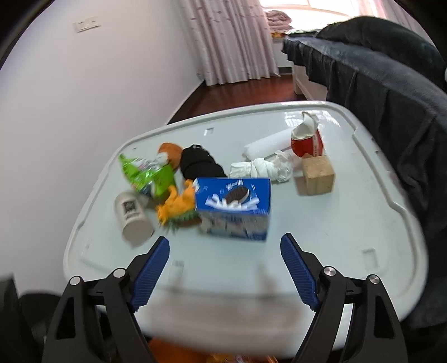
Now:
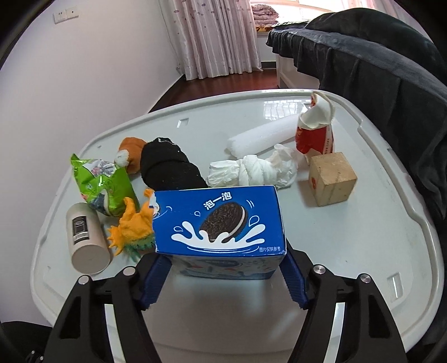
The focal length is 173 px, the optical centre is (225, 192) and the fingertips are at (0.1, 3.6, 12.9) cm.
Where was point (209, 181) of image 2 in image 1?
[230, 176]
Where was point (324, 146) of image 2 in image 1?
[313, 151]
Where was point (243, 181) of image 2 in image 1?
[253, 176]
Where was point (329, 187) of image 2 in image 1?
[313, 180]
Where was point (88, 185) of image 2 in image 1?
[137, 178]
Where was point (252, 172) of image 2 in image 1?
[259, 170]
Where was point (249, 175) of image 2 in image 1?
[257, 172]
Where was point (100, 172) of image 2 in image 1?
[145, 168]
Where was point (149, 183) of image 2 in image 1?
[186, 176]
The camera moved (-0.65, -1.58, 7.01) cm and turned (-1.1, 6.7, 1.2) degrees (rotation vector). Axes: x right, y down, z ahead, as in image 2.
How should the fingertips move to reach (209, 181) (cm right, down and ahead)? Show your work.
In image 1: (230, 176)
Lens distortion: small
Without the rotation = (230, 176) rotated by (1.1, -6.7, -1.2) degrees = (209, 173)
Disparity in y = 173 - 181 = -8 px, too small to triangulate
Depth ≈ 16.2 cm
Right of the camera = (x - centre x) · depth / focal length = (209 - 225) · 16.2 / 173 = -1.5 cm
Down from the camera = (y - centre y) · depth / focal length = (181 - 192) · 16.2 / 173 = -1.0 cm
From the fingertips = (right, down, depth) - fingertips = (-1.5, -1.0, 16.2) - (0.1, 3.6, 12.9) = (-1.6, -4.6, 3.3) cm
Would the fingertips close on that exact spot? no
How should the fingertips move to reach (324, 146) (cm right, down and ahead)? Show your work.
In image 1: (313, 151)
Lens distortion: large, but it has little effect on this depth
Without the rotation = (313, 151) rotated by (1.1, -6.7, -1.2) degrees = (288, 148)
Disparity in x = 288 - 324 = -36 px
Pixels from centre = 288 - 225 = 63 px
Depth = (focal length · move right - pixels from centre · move ahead) / disparity = (173 · (-0.65) - 63 · 7.01) / (-36) = (-112.45 - 441.63) / (-36) = -554.08 / (-36) = 15.4 cm
Right of the camera ≈ 10.4 cm
Down from the camera ≈ -4.8 cm
From the fingertips = (right, down, depth) - fingertips = (10.4, -4.8, 15.4) - (0.1, 3.6, 12.9) = (10.3, -8.4, 2.5) cm
Would the fingertips close on that exact spot? no
